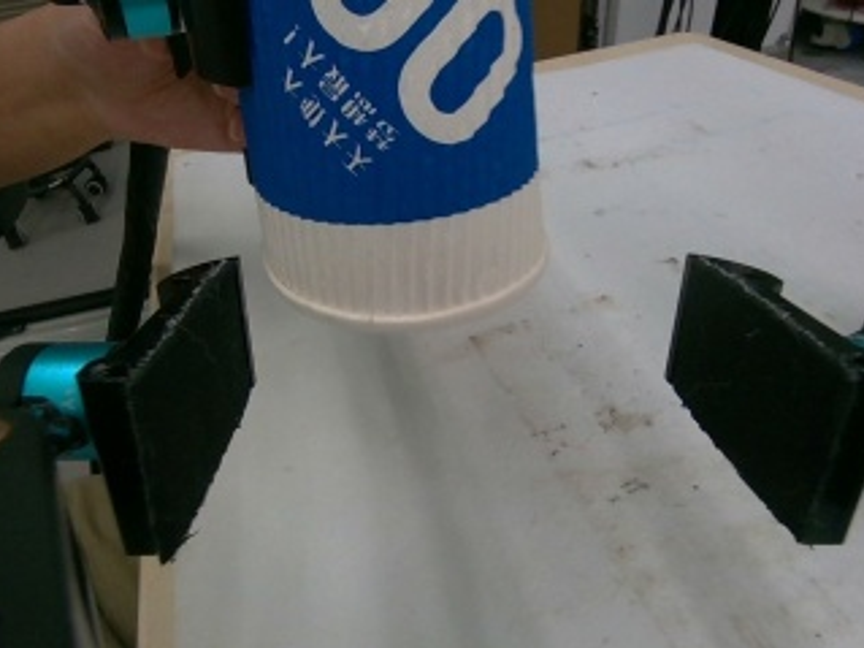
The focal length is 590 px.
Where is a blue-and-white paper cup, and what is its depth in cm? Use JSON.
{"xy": [388, 101], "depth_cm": 10.3}
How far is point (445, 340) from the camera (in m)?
0.280
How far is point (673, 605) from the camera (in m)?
0.177
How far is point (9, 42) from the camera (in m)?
0.246
